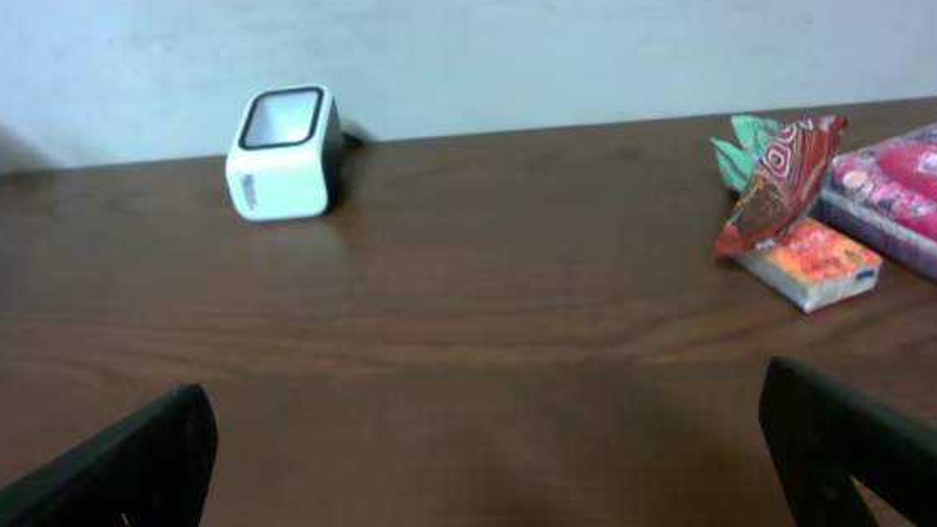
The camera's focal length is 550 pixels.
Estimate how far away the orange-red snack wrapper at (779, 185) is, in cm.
38.1
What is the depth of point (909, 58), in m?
0.535
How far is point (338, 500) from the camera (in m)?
0.262
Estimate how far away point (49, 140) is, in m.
0.659
